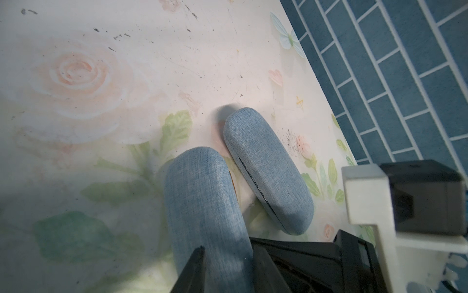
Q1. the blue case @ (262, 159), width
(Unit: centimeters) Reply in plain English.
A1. The span of the blue case @ (262, 159) from edge to edge is 5.7 centimeters.

